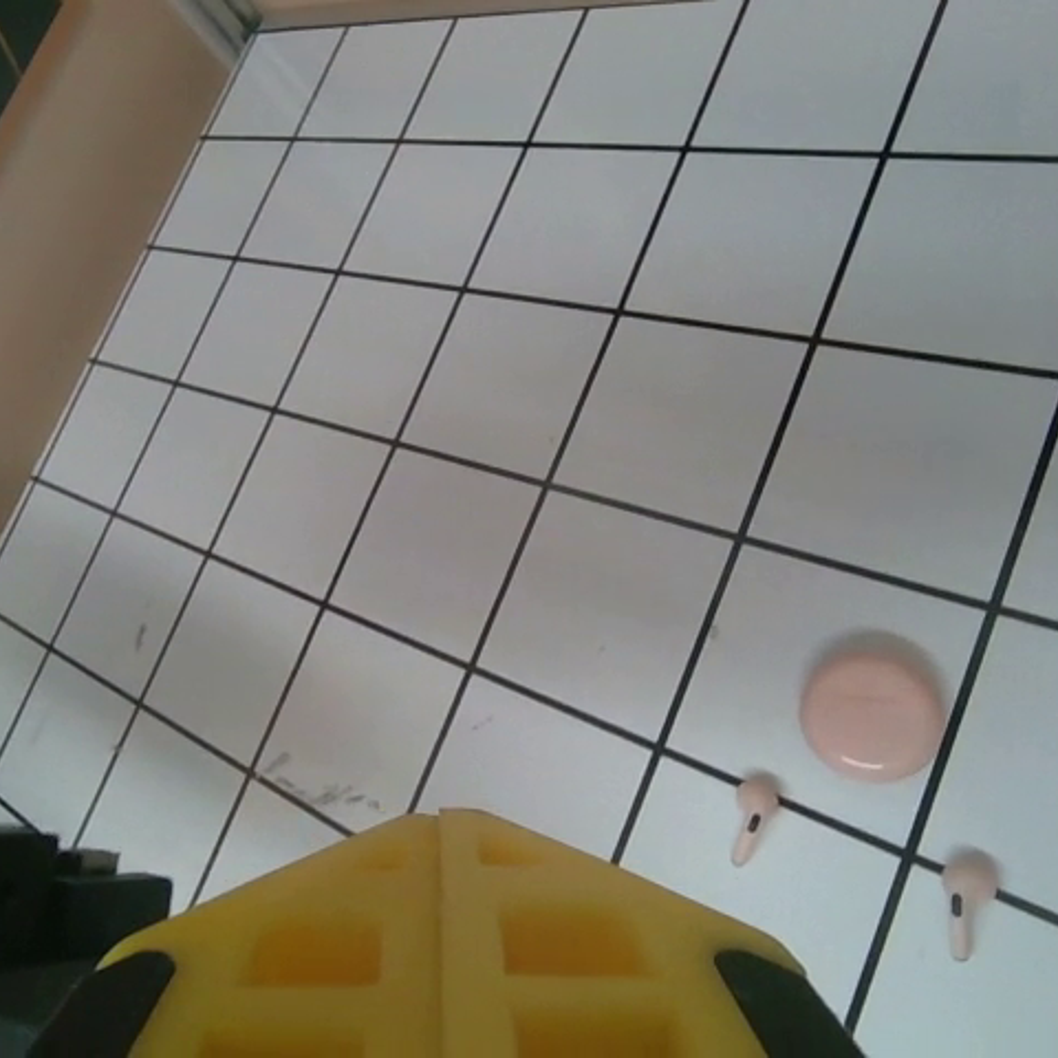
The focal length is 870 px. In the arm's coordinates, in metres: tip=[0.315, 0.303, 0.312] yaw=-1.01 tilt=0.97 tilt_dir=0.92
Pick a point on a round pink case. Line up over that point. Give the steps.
Round pink case: at (871, 706)
Where the gripper would land: (796, 899)
Offset right in the image: about 0.041 m
Offset up in the image: about 0.065 m
Image right, in the arm's axes = (cos(yaw), sin(yaw)) = (cos(-1.01), sin(-1.01)) = (0.532, -0.847)
Image up, in the arm's axes = (-sin(yaw), cos(yaw)) = (0.847, 0.532)
Move = offset right * image right + offset up * image up = 0.041 * (0.532, -0.847) + 0.065 * (0.847, 0.532) = (0.077, 0.000) m
Goal = tip + move = (0.315, 0.303) + (0.077, 0.000) = (0.392, 0.303) m
Distance to move = sqrt(0.077^2 + 0.000^2) = 0.077 m
Lined up before the move (within 0.02 m)? 0.077 >= 0.02, so no
